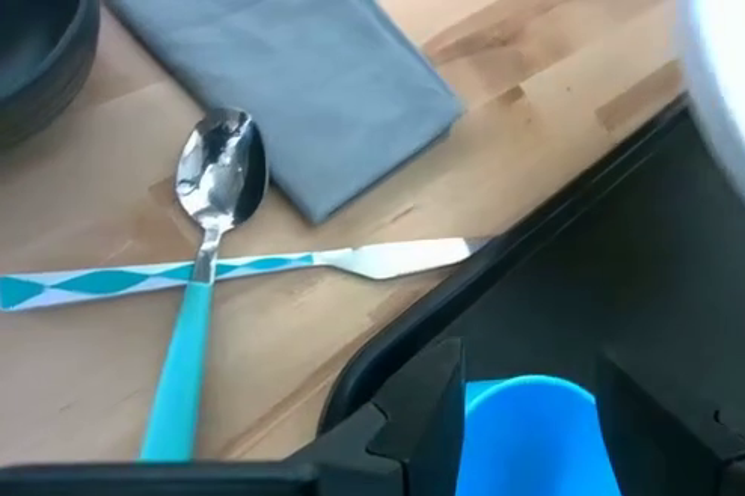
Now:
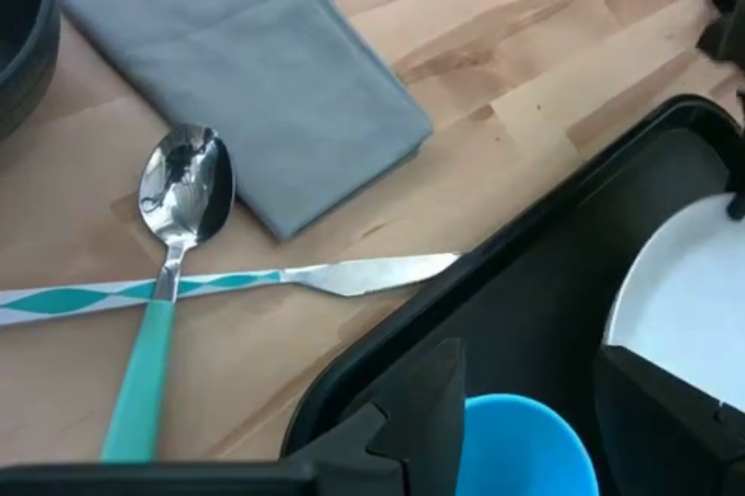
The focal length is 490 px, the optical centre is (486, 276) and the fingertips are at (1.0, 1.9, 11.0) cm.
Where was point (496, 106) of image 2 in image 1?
[526, 87]
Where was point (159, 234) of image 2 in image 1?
[196, 217]
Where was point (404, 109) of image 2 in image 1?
[434, 90]
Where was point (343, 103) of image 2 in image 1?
[373, 85]
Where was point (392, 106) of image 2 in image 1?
[422, 88]
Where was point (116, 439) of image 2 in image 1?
[158, 423]
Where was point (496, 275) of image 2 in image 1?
[523, 258]
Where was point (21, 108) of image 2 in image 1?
[62, 95]
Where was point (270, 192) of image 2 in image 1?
[303, 174]
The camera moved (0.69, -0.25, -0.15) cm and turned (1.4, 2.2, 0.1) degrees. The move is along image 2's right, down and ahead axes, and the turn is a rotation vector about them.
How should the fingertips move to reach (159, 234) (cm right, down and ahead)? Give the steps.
In image 1: (196, 217)
Lens distortion: small, but the parallax is too slight for a reliable depth
Estimated depth ≈ 22.4 cm
Right of the camera ≈ -15.2 cm
Down from the camera ≈ -1.9 cm
Offset = (right, down, depth) − fingertips = (-15.2, -1.9, 22.4) − (1.0, 1.9, 11.0) = (-16.2, -3.8, 11.4) cm
If I closed now, would that point be between the fingertips? no
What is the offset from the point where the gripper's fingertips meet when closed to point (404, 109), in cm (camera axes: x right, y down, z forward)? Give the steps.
In image 1: (434, 90)
Lens distortion: small
Corrected for the turn = (434, 90) rotated by (-1.4, -2.2, -0.1) degrees = (415, 103)
Disparity in x = 415 − 404 = 11 px
Pixels from centre = 415 − 486 = -71 px
Depth = (focal length × move right − pixels from centre × move ahead) ÷ disparity = (490 × 0.69 − (-71) × (-0.15)) ÷ 11 = (338.1 − 10.65) ÷ 11 = 327.45 ÷ 11 = 29.8 cm
Right of the camera = (x − centre x) × depth ÷ focal length = (404 − 486) × 29.8 ÷ 490 = -5.0 cm
Down from the camera = (y − centre y) × depth ÷ focal length = (109 − 276) × 29.8 ÷ 490 = -10.2 cm
Offset = (right, down, depth) − fingertips = (-5.0, -10.2, 29.8) − (1.0, 1.9, 11.0) = (-6.0, -12.1, 18.8) cm
If I closed now, would that point be between the fingertips? no
